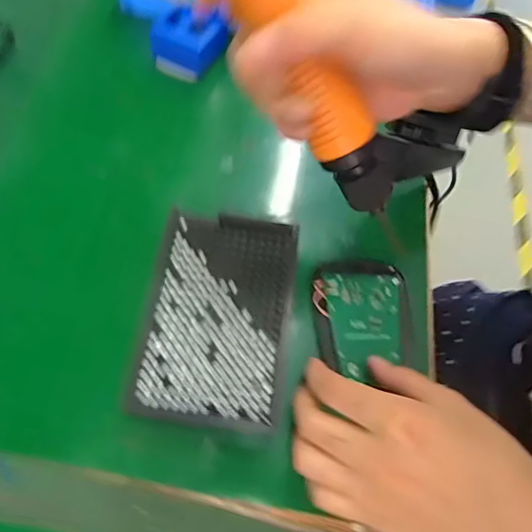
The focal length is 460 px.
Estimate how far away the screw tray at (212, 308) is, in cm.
30.1
